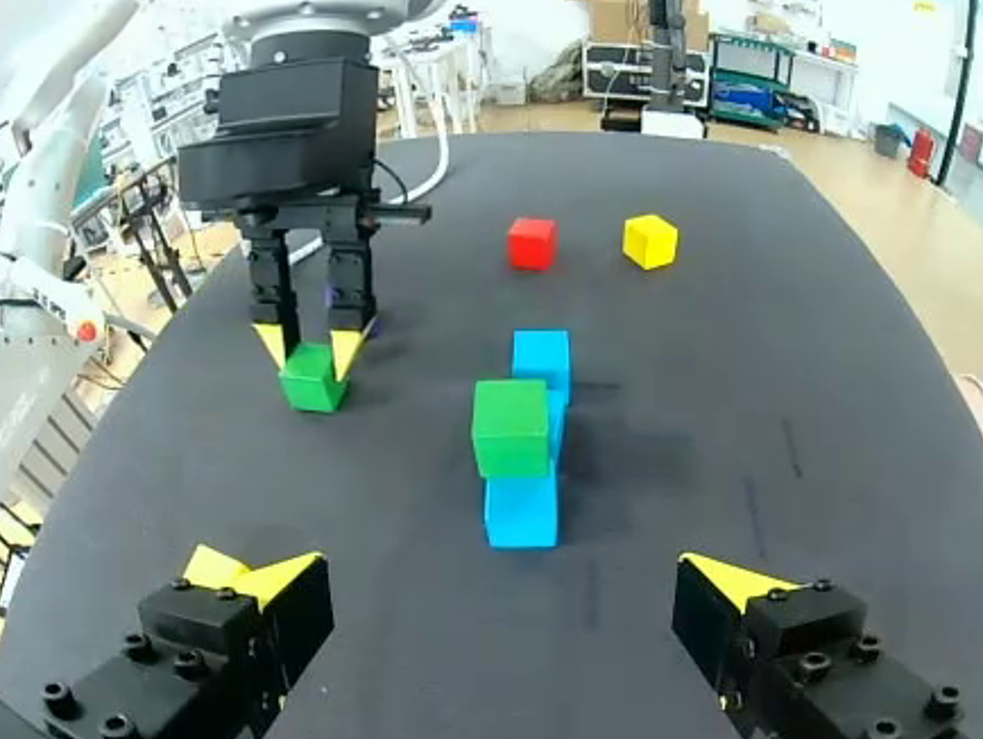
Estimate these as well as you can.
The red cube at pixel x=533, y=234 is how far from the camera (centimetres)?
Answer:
34.4 cm.
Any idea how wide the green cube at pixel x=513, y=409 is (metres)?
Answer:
0.029 m.
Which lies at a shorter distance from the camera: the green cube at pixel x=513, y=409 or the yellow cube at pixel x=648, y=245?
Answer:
The green cube.
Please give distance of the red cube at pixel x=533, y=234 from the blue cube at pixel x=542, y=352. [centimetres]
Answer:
13.2 cm.
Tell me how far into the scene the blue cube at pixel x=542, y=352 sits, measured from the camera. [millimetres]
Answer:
255 mm.
